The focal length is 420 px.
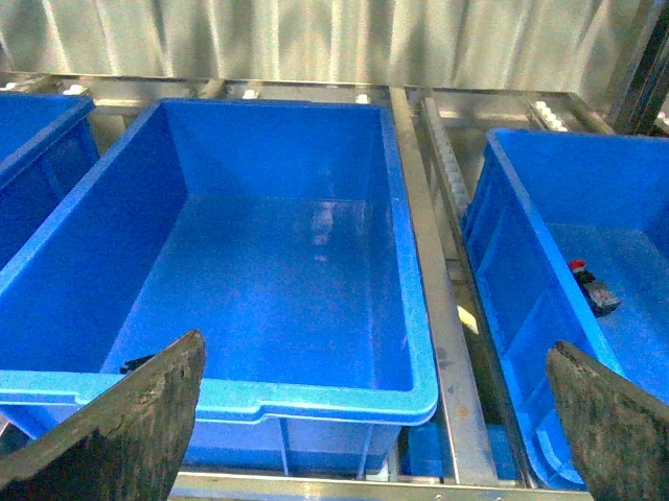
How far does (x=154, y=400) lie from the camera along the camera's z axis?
0.077 metres

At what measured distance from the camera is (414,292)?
36.7cm

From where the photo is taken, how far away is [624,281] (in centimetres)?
62.7

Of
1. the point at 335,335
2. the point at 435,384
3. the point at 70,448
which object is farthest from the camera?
the point at 335,335

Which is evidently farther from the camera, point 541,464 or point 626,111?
point 626,111

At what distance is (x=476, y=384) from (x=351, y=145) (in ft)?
1.390

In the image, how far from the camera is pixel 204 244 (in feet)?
2.109

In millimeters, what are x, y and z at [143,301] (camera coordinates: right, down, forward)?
(-251, 58, 546)

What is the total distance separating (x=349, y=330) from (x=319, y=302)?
0.202 ft

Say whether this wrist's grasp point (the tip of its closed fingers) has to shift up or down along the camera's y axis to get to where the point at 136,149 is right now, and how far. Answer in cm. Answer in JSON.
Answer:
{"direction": "up", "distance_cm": 16.4}

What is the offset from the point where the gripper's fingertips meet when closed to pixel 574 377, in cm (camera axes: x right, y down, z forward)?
(4.3, 0.5, -1.3)

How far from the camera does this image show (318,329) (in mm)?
522

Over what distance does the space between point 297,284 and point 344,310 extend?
8.0cm

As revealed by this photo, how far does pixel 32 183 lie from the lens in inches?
20.80

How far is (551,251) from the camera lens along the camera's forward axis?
40.1cm

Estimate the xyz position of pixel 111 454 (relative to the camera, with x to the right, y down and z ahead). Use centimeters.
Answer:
(-3.6, 3.2, 6.7)

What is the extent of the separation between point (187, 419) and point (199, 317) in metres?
0.463

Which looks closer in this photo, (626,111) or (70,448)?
(70,448)

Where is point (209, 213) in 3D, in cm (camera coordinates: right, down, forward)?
(-21.2, -7.4, 70.9)

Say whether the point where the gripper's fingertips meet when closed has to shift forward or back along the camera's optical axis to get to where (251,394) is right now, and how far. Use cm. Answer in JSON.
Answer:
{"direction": "forward", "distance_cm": 17.0}

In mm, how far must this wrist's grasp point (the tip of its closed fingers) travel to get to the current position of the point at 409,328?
238

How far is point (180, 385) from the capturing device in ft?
0.282

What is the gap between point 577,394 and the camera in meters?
0.087

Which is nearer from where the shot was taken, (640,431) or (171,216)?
(640,431)

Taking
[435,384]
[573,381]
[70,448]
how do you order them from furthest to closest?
[435,384] → [573,381] → [70,448]

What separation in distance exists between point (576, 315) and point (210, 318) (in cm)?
40.4

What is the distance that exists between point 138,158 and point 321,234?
0.935ft
